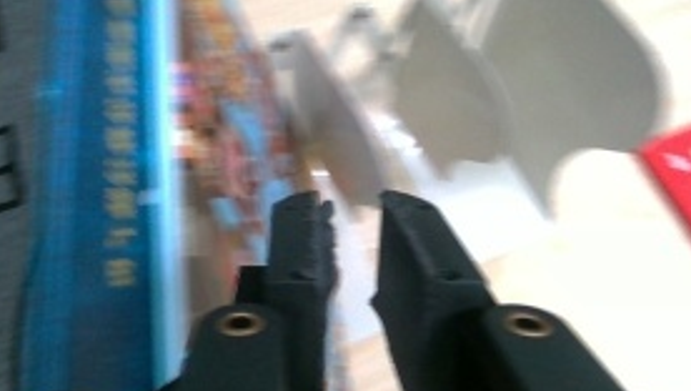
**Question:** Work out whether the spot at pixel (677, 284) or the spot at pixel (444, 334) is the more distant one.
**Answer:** spot at pixel (677, 284)

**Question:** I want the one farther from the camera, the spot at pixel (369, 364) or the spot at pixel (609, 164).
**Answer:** spot at pixel (609, 164)

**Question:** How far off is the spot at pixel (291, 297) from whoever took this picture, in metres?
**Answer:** 0.08

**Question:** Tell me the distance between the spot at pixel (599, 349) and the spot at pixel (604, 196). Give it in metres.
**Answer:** 0.12

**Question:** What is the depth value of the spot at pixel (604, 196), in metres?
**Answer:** 0.44

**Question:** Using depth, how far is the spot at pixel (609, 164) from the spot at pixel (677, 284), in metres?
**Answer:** 0.10

